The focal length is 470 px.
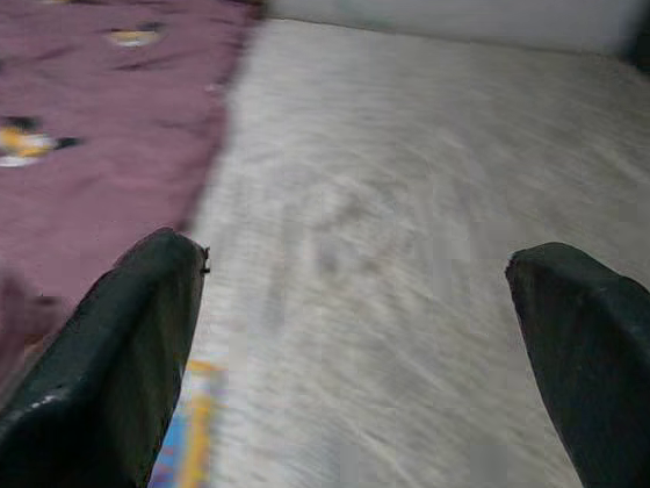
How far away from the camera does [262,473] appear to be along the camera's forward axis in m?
0.406

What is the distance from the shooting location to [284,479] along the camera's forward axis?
0.405 m

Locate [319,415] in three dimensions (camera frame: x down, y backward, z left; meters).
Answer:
(0.164, -0.453, 0.005)

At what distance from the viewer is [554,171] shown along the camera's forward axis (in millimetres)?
860

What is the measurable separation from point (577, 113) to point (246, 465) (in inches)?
41.23

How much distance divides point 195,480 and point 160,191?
1.266 ft

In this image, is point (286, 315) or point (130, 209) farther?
point (130, 209)

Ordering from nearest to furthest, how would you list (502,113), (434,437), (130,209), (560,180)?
(434,437), (130,209), (560,180), (502,113)

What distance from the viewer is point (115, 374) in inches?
2.40

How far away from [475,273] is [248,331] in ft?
1.025

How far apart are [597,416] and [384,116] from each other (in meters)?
0.913

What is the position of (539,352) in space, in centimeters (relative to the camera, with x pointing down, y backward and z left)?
(2.2, -9.3, -4.3)

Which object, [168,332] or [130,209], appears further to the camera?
[130,209]

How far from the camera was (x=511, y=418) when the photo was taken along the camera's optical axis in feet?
1.551

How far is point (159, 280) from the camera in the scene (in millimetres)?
76

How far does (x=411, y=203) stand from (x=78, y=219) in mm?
468

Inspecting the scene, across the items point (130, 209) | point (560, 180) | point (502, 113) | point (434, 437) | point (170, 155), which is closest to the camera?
point (434, 437)

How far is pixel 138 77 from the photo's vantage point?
888 millimetres

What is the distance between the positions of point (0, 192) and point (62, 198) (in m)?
0.079

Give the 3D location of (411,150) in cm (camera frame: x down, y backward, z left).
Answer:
(-17.0, -85.1, -15.8)

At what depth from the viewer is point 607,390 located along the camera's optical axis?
0.071 meters

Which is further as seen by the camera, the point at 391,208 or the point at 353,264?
the point at 391,208

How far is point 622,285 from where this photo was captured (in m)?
0.075
